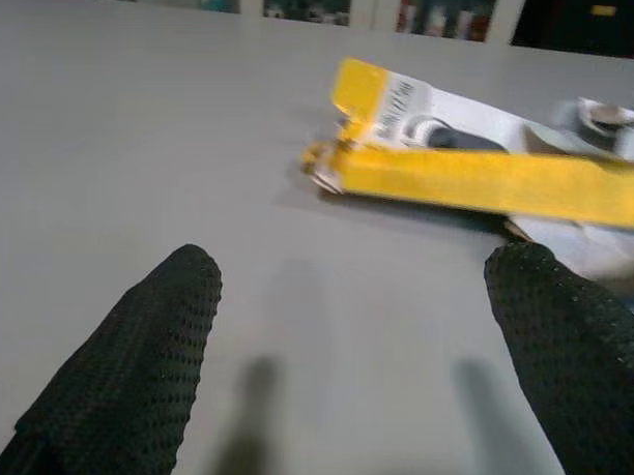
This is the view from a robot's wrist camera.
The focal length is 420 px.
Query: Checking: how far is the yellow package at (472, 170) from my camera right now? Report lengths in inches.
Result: That's 8.2 in.
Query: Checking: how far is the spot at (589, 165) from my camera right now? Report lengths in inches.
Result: That's 7.9 in.
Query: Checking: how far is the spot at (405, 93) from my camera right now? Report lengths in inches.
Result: That's 11.2 in.
